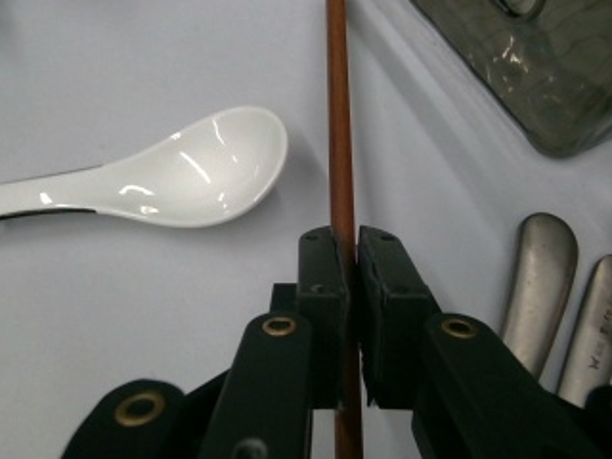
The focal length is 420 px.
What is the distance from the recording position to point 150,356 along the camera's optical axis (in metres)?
0.128

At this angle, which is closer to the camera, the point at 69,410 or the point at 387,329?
the point at 387,329

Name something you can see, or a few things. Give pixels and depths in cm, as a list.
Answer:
- brown chopstick (337,123): 12.8 cm

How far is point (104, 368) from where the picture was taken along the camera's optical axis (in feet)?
0.417

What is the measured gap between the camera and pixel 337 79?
0.458 feet

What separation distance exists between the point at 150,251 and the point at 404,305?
0.099 metres

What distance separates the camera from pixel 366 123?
0.157m

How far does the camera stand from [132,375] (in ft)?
0.412

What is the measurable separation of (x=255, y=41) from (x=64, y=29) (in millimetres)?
93

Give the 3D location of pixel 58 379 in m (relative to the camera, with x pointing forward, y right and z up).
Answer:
(0.127, -0.076, -0.046)

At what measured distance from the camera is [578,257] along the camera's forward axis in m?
0.130

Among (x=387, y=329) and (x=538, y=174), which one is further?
(x=538, y=174)

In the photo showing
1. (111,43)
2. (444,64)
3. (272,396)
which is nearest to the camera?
(272,396)

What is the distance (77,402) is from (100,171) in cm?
7.5

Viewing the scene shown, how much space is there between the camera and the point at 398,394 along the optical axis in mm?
75

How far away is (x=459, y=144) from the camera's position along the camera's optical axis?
0.492ft

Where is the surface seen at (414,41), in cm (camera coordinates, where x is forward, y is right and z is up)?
(17.1, 4.5, 7.8)

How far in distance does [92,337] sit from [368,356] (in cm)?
9.5
